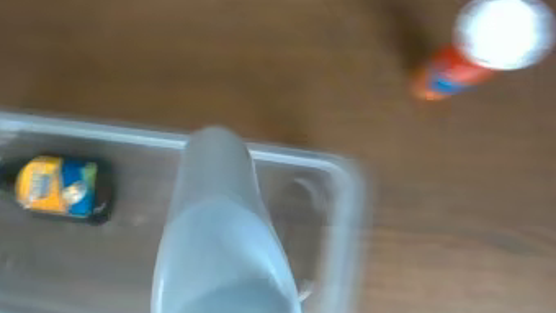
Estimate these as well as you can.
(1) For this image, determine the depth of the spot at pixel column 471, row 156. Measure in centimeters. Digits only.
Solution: 41.4
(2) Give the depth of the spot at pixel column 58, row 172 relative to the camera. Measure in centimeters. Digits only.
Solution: 38.4
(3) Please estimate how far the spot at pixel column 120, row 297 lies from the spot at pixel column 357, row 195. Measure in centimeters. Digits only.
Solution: 20.8
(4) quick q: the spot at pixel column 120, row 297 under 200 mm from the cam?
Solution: no
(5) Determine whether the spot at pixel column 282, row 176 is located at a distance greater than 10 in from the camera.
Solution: yes
